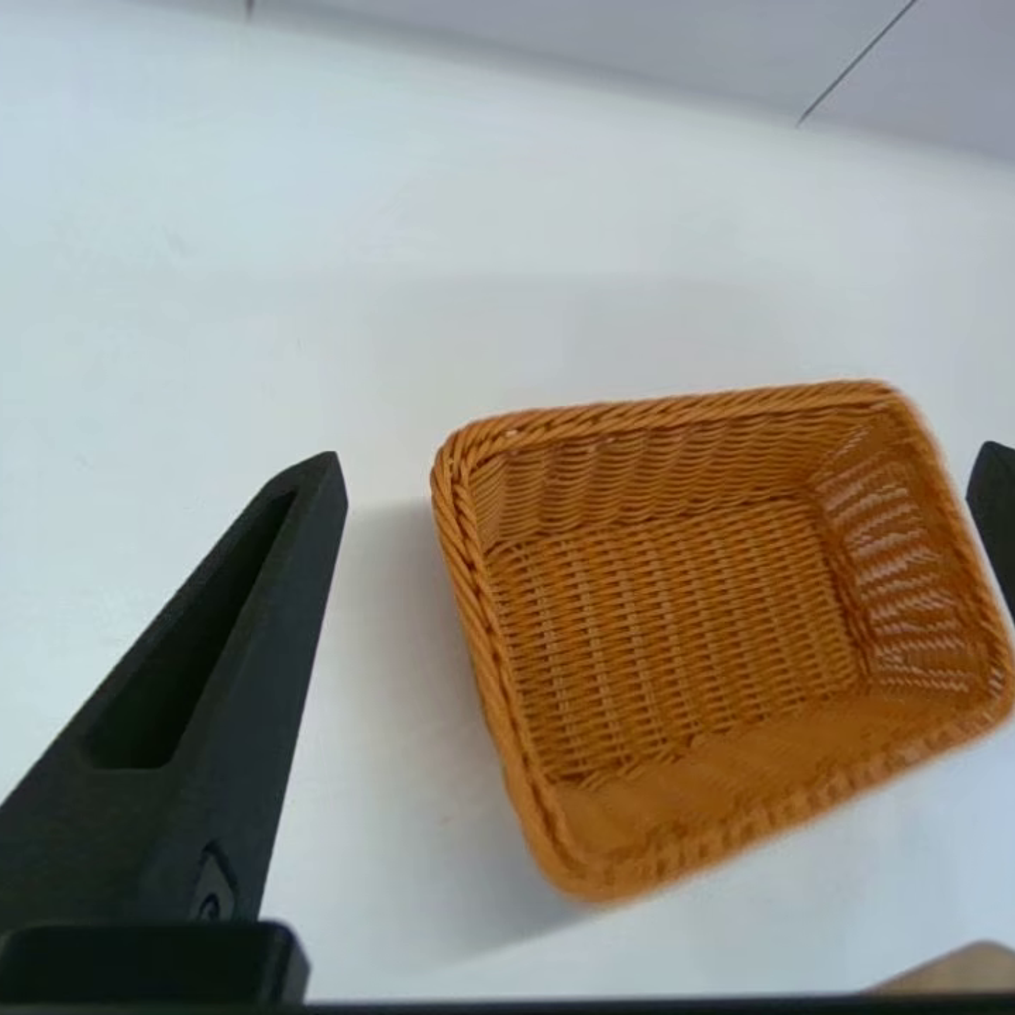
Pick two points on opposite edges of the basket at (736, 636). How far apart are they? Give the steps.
Actual size ≈ 19.9 cm
Opposite edges: (653, 401), (794, 822)
Size in the image = √((794 − 653)² + (822 − 401)²) = 444 px
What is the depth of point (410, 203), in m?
0.525
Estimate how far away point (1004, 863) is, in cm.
56.6
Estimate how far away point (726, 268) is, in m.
0.632
